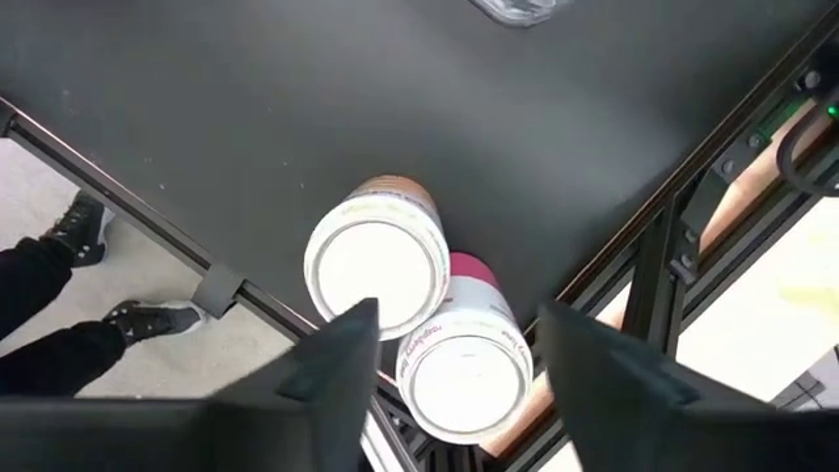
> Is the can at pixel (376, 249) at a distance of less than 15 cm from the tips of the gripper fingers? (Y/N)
Y
